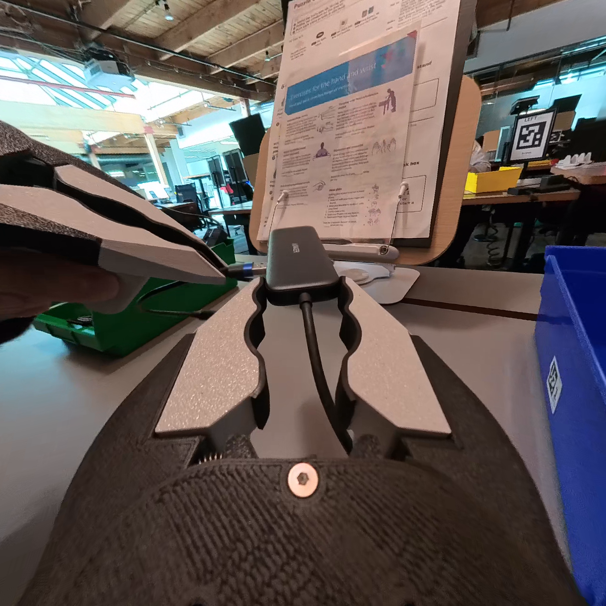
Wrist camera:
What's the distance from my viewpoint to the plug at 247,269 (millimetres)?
161 millimetres
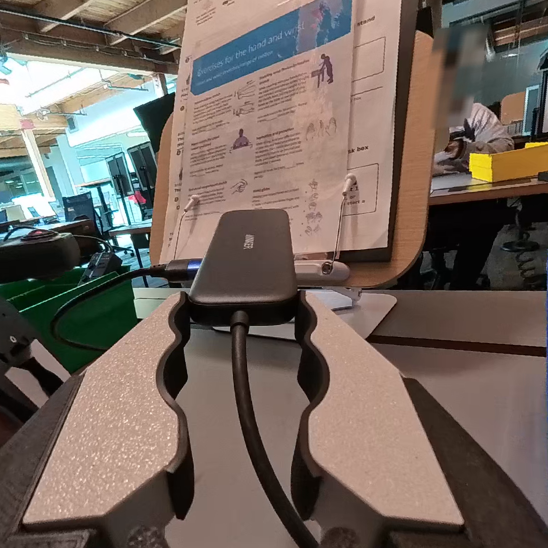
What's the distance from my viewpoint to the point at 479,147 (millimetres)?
2070 millimetres
